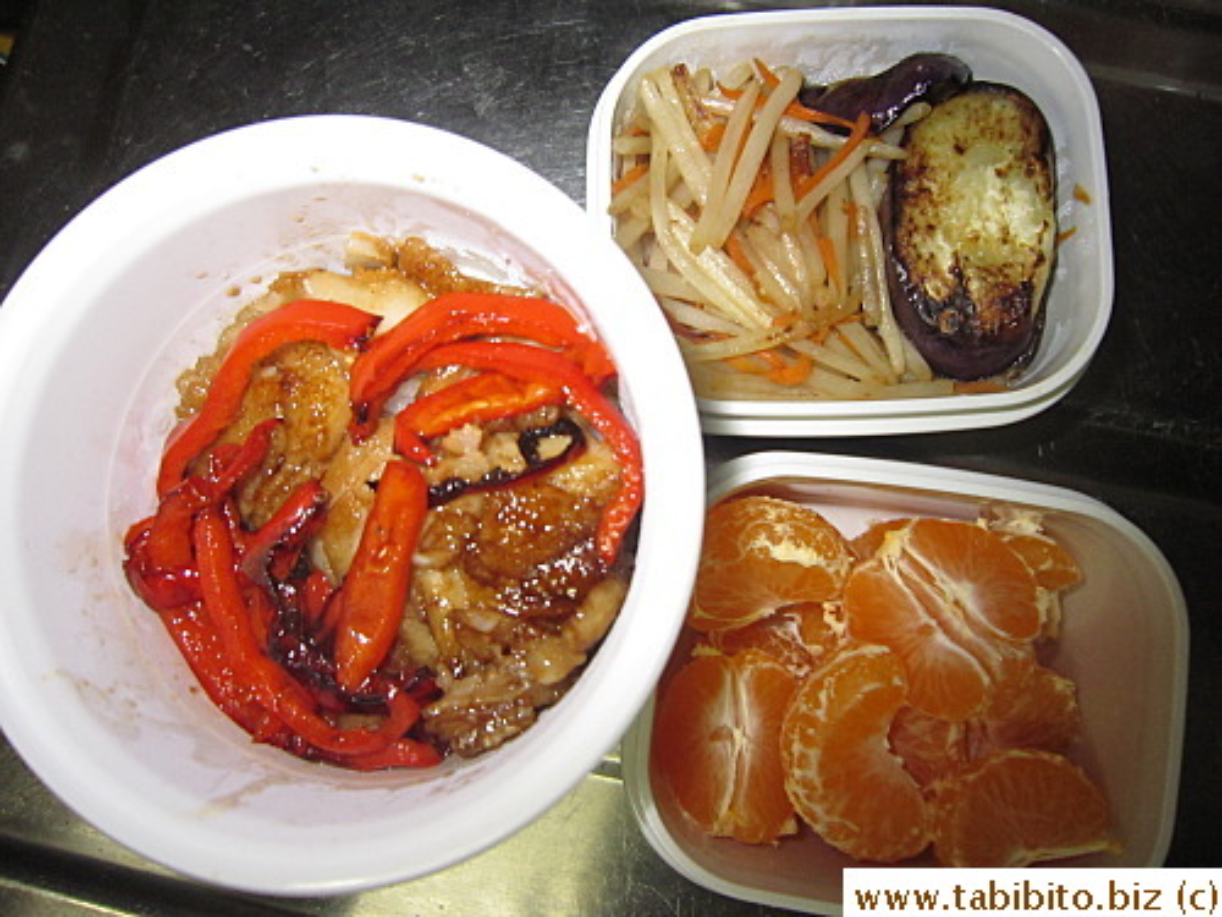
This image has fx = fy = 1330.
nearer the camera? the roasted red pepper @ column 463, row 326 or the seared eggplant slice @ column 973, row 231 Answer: the roasted red pepper
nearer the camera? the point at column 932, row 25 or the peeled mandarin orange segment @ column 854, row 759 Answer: the peeled mandarin orange segment @ column 854, row 759
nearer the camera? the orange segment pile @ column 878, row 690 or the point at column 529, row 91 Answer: the orange segment pile @ column 878, row 690
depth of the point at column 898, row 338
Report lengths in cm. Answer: 33.4 centimeters
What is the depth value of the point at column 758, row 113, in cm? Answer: 33.4 centimeters
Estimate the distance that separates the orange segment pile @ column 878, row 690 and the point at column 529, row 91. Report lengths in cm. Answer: 18.6 centimeters
